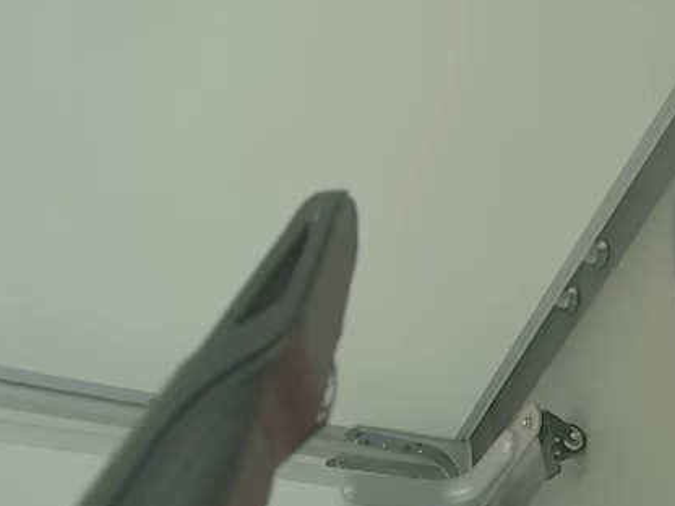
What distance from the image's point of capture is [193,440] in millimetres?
78

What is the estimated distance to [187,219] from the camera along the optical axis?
3.082ft

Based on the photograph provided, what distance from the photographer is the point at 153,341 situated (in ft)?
3.50

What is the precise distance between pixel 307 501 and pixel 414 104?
520mm

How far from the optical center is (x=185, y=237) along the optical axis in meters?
0.95

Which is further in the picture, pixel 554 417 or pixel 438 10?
pixel 554 417

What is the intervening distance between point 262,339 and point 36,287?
0.98 metres

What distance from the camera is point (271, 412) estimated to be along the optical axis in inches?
3.42

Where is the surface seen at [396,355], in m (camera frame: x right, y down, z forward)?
(0.081, 0.136, 1.079)

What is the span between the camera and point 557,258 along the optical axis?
96.1cm

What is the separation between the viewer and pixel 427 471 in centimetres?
114.7

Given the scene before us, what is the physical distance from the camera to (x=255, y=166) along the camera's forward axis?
2.912 ft

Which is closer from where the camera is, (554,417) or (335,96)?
(335,96)

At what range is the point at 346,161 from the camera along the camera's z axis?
0.88 metres

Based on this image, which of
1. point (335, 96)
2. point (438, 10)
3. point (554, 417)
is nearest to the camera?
point (438, 10)

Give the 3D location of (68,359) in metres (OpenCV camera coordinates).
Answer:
(-0.327, 0.128, 1.088)

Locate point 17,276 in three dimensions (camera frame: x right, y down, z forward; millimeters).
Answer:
(-361, 23, 1000)

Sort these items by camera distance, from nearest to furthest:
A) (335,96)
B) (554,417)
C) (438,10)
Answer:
(438,10), (335,96), (554,417)

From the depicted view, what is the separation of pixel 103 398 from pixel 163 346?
0.12 meters

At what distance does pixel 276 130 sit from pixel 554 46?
305mm

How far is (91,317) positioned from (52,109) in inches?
11.50

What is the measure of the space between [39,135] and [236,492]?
856 millimetres
